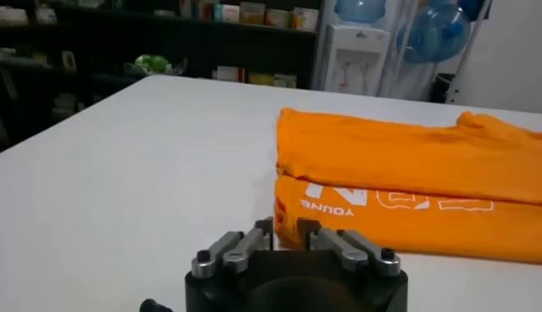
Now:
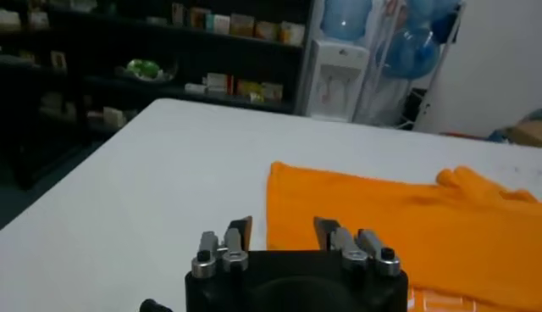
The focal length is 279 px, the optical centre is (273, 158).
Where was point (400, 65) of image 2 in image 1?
[425, 46]
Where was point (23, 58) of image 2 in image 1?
[36, 60]
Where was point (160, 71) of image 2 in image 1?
[168, 65]
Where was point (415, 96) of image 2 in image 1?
[442, 81]
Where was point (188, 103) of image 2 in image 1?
[186, 80]
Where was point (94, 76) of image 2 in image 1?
[103, 73]
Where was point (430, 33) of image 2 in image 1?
[459, 9]
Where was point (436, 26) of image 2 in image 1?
[464, 3]
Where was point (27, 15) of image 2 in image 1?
[34, 12]
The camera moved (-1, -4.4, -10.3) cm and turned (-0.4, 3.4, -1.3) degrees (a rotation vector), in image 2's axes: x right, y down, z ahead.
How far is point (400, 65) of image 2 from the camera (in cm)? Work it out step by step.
Match in image 1: (425, 46)
Lens distortion: small
With the camera's turn undone = (425, 46) rotated by (0.4, -3.4, 1.3) degrees = (407, 50)
Shift in y = 50 − 65 = -15 px
Pixels from centre = 50 − 158 = -108 px
Depth = (focal length × move down − pixels from centre × move ahead) / shift = (279 × (-4.4) − (-108) × (-10.3)) / (-15) = (-1227.6 − 1112.4) / (-15) = -2340 / (-15) = 156.0 cm
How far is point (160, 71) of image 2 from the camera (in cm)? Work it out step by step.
Match in image 1: (168, 65)
Lens distortion: small
With the camera's turn undone = (168, 65) rotated by (0.4, -3.4, 1.3) degrees = (151, 58)
Shift in y = 58 − 71 = -13 px
Pixels from centre = 58 − 158 = -100 px
Depth = (focal length × move down − pixels from centre × move ahead) / shift = (279 × (-4.4) − (-100) × (-10.3)) / (-13) = (-1227.6 − 1030) / (-13) = -2257.6 / (-13) = 173.7 cm
